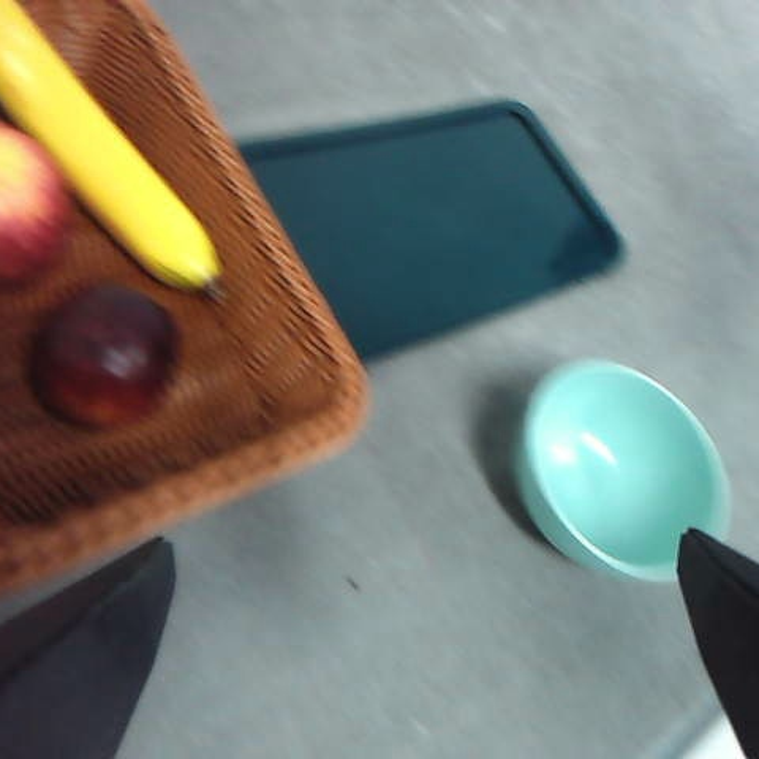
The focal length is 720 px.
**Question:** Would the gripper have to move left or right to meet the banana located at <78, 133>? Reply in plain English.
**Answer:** Relative to the end effector, the banana located at <78, 133> falls on the left.

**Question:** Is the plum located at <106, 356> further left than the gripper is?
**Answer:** yep

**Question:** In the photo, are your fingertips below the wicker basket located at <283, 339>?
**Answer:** Yep.

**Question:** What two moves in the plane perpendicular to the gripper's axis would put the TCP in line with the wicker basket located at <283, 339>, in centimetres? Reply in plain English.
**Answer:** To line the gripper up with the wicker basket located at <283, 339> in its own frame, it should move 7.5 centimetres to the left and 3.6 centimetres down.

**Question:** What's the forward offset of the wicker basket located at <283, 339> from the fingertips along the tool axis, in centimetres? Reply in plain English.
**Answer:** For the fingertips to be even with the wicker basket located at <283, 339>, the arm must advance 24.2 centimetres.

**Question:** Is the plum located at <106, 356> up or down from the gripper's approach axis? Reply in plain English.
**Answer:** To aim directly at the plum located at <106, 356>, the end effector must shift, in its own frame, down.

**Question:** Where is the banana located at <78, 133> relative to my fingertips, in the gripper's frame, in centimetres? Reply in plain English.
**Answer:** Measured from the fingertips in the gripper's own frame, the banana located at <78, 133> lies 17.3 centimetres to the left, 6.1 centimetres up and 26.8 centimetres forward.

